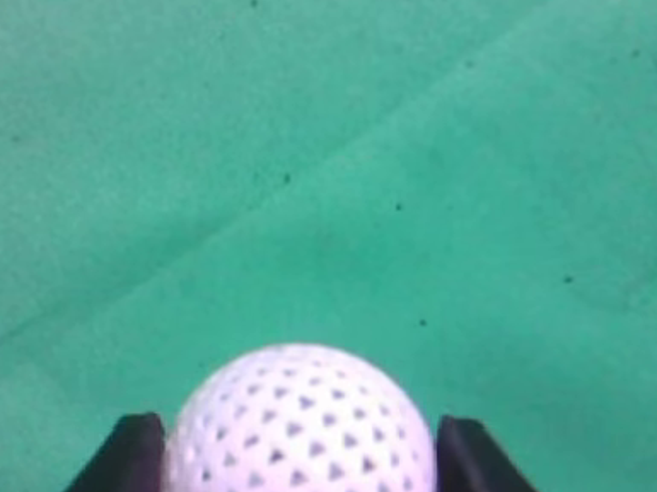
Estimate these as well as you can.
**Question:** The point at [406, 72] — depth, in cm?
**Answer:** Approximately 14.0 centimetres

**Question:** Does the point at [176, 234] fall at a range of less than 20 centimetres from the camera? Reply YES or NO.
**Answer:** YES

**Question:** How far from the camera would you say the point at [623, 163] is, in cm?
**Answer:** Approximately 14.6 centimetres

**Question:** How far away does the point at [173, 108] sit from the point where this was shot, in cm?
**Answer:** Approximately 13.5 centimetres

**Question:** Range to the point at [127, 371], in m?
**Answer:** Approximately 0.136 metres

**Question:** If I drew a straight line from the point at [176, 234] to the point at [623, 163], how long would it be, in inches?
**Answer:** Approximately 3.0 inches

